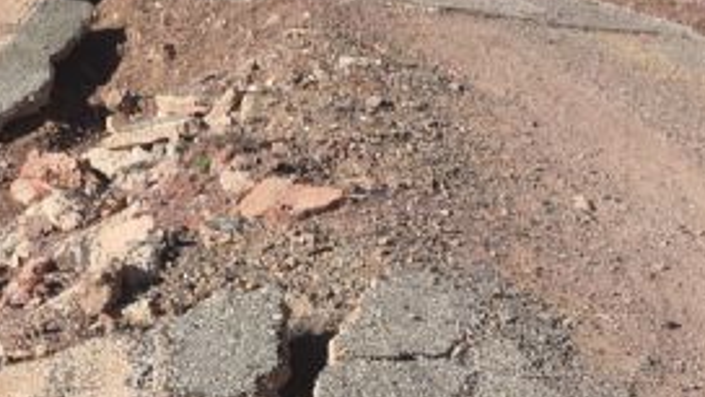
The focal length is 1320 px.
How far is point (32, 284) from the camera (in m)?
7.562
